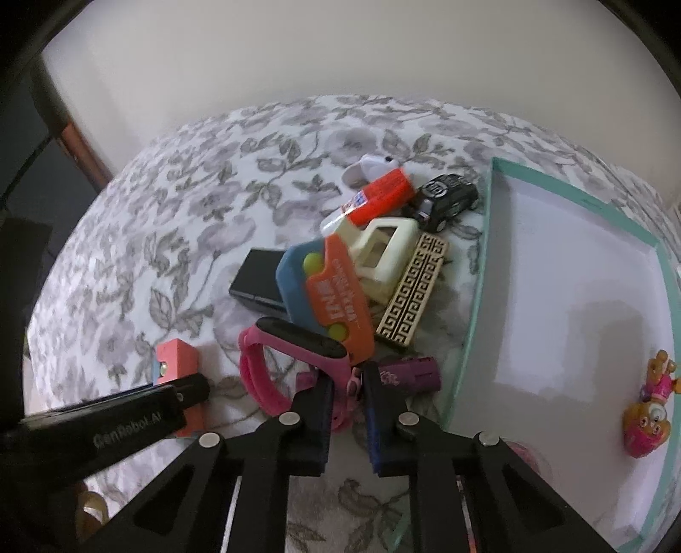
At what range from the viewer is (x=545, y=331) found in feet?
0.445

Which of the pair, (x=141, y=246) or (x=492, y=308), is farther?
(x=141, y=246)

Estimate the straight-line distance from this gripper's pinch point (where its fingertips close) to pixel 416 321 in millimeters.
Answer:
48

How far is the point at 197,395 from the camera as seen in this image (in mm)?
139

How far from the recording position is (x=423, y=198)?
17.3 centimetres

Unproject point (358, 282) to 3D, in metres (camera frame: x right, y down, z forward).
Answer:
(0.007, -0.009, 0.141)

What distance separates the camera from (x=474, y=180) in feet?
0.681

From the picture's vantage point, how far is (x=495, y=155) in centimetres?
22.1

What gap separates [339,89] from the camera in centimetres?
34.6

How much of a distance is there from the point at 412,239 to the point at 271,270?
3.55 inches

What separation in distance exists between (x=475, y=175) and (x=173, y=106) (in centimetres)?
75.3

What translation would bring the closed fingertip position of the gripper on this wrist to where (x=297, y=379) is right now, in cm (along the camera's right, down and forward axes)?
(-2.9, 1.1, 1.9)

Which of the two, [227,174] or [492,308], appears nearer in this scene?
[492,308]

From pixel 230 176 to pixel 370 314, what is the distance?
254mm

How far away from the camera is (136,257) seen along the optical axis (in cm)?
24.3

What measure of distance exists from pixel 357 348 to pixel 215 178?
0.289 m

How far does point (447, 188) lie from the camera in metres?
0.172

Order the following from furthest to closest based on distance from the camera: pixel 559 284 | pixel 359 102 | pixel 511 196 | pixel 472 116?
pixel 359 102, pixel 472 116, pixel 511 196, pixel 559 284

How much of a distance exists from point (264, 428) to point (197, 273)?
18.5cm

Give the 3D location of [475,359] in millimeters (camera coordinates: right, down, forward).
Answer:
(77, 35, 139)

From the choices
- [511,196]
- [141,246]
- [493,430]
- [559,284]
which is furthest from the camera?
[141,246]

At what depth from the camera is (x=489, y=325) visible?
0.479 feet

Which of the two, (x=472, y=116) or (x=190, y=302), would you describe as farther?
(x=472, y=116)

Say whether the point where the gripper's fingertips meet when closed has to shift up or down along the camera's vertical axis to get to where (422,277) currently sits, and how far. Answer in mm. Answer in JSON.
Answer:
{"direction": "up", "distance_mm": 50}

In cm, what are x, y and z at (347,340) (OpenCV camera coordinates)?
(0.1, 2.1, 13.6)

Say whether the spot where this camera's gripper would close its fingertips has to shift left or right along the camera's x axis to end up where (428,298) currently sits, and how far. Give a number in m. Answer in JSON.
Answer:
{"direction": "right", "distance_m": 0.048}

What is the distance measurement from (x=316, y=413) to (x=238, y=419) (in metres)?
0.091
